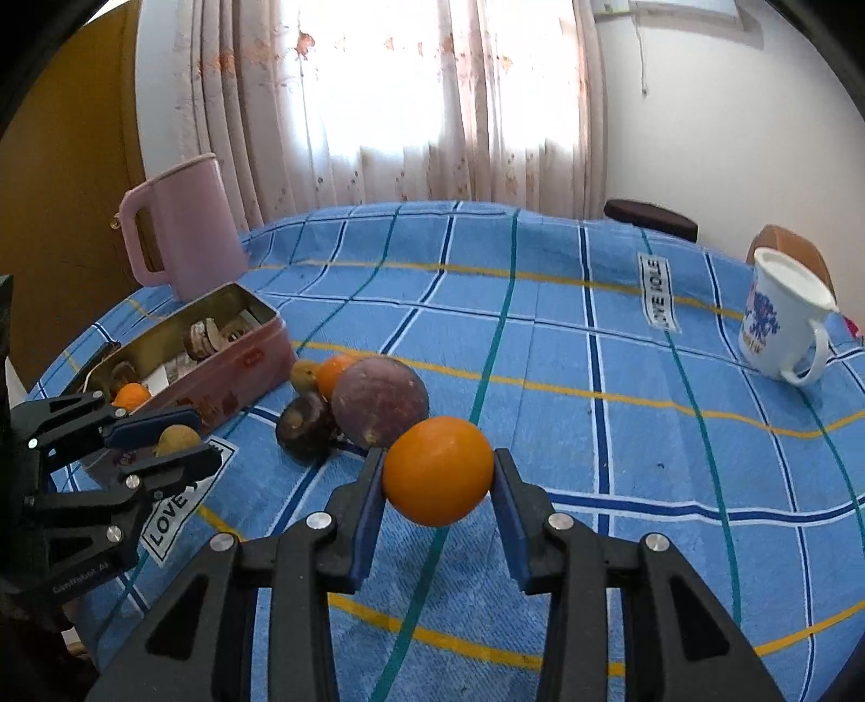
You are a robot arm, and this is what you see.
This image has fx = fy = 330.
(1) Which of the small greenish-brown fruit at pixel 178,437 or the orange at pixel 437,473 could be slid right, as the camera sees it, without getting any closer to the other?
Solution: the orange
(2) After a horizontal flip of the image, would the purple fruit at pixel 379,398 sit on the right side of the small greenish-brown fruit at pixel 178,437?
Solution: no
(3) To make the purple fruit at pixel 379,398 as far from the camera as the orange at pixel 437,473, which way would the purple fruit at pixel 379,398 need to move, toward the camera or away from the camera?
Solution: toward the camera
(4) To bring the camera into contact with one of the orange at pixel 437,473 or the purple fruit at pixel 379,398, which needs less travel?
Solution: the orange
